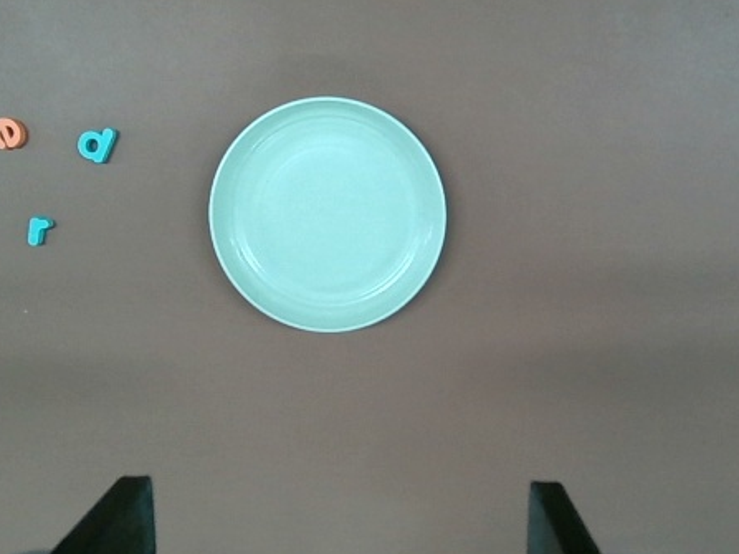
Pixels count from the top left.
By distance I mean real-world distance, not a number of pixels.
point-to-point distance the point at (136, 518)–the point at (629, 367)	53.2cm
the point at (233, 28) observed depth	53.2cm
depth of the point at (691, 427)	59.8cm
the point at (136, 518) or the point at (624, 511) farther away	the point at (624, 511)
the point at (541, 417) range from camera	59.9cm
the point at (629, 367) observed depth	58.7cm
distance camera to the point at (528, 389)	59.4cm
